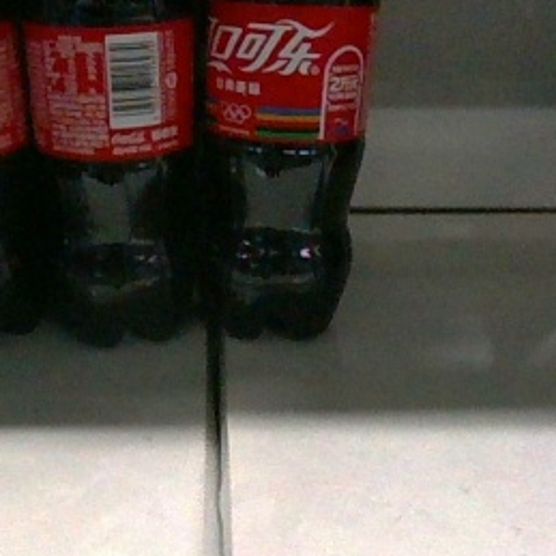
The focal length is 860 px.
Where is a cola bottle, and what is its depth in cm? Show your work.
Position in the image: (108, 20)
Endpoints: (31, 97), (194, 97)
Apparent span = 194 − 31 = 163 px
Physical span ≈ 7.5 cm
Distance from the camera = focal length × physical span ÷ apparent span = 860 × 7.5 ÷ 163 = 39.6 cm
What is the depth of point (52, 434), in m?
0.389
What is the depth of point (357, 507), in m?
0.324
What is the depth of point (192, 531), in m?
0.336
